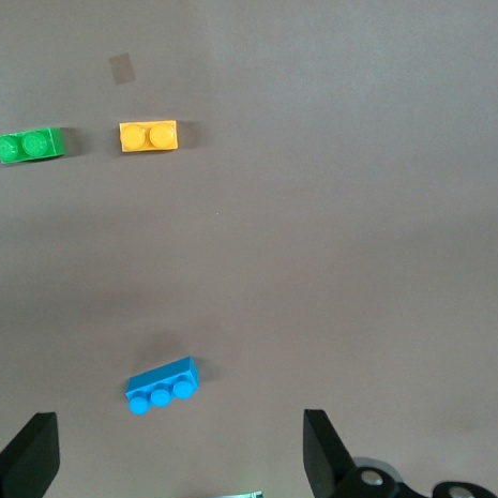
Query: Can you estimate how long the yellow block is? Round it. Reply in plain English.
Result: My estimate is 6 centimetres.
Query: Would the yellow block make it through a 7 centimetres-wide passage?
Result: yes
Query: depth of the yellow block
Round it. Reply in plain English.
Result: It's about 45 centimetres away.
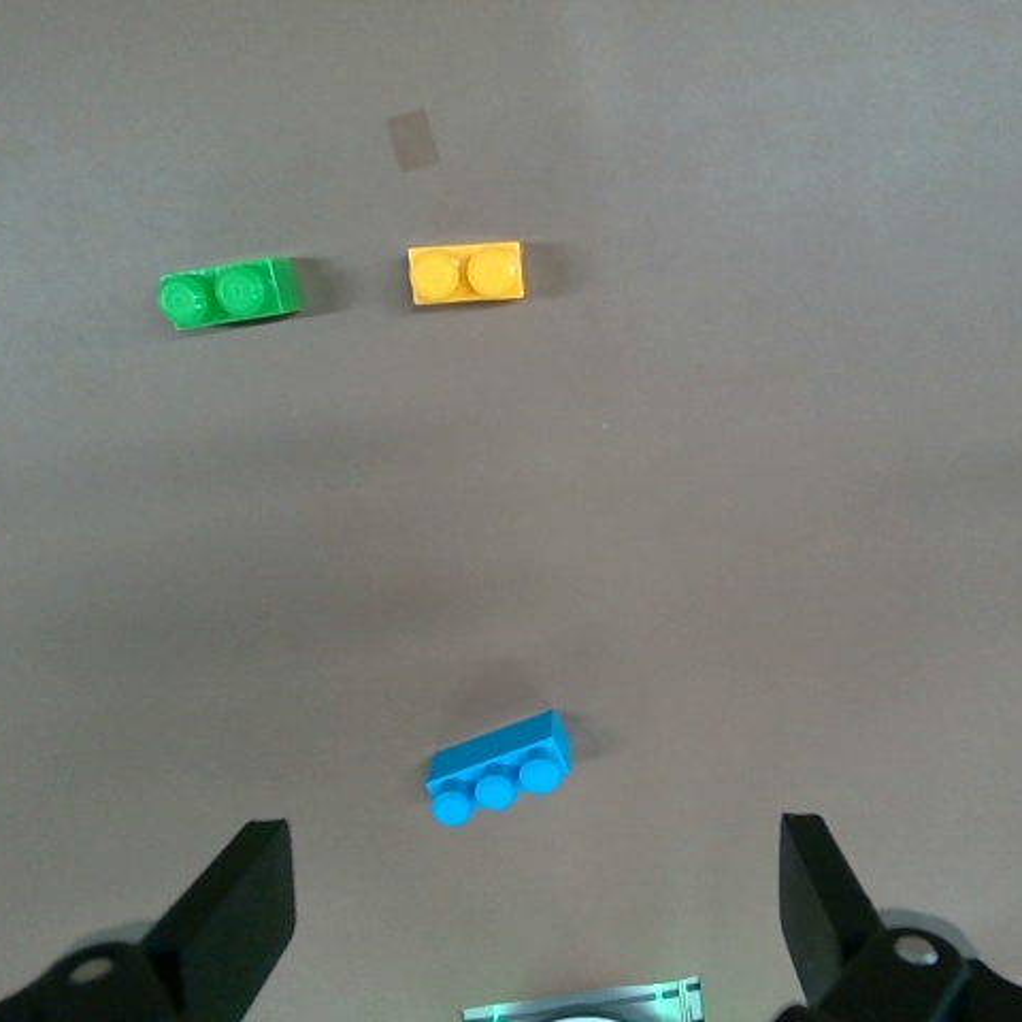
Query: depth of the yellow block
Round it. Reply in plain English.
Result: It's about 45 centimetres away.
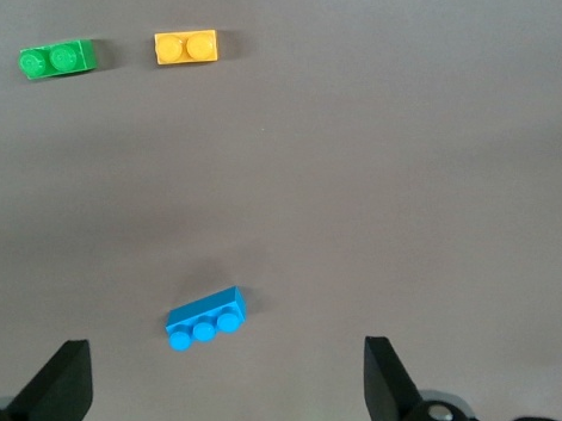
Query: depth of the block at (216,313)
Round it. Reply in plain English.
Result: It's about 56 centimetres away.
